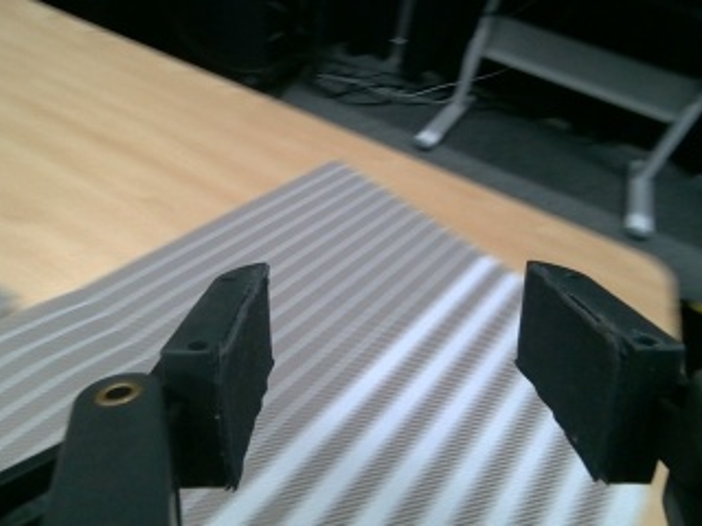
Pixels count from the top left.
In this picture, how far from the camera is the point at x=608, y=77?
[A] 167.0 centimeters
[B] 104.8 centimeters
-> A
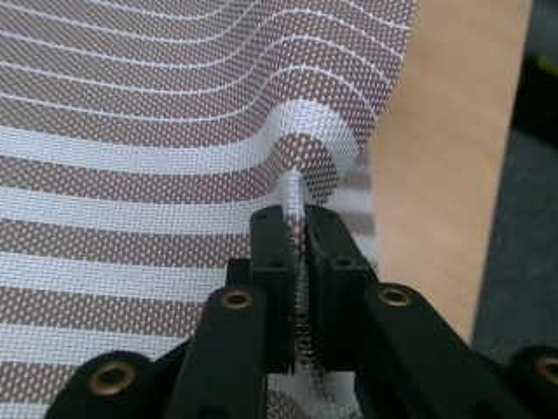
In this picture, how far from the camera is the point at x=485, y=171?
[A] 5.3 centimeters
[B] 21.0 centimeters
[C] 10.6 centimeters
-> B
